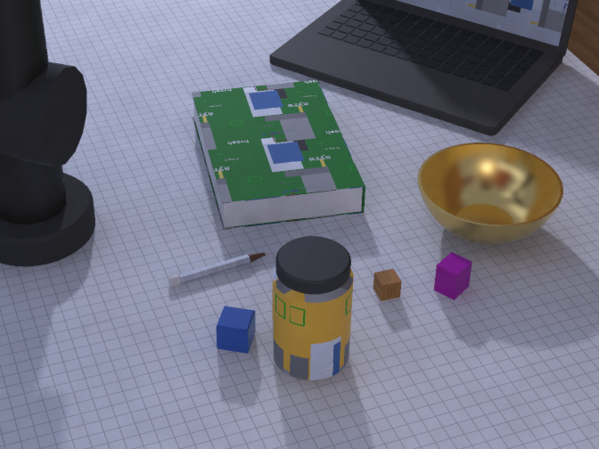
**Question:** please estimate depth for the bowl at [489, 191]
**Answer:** The camera is 1.27 meters from the bowl at [489, 191].

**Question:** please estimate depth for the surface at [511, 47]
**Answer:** The camera is 1.51 meters from the surface at [511, 47].

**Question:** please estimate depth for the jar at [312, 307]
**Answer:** The camera is 1.00 meters from the jar at [312, 307].

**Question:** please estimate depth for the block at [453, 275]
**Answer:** The camera is 1.13 meters from the block at [453, 275].

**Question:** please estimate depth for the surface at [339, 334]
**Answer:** The camera is 1.03 meters from the surface at [339, 334].

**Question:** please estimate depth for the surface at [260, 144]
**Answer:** The camera is 1.29 meters from the surface at [260, 144].

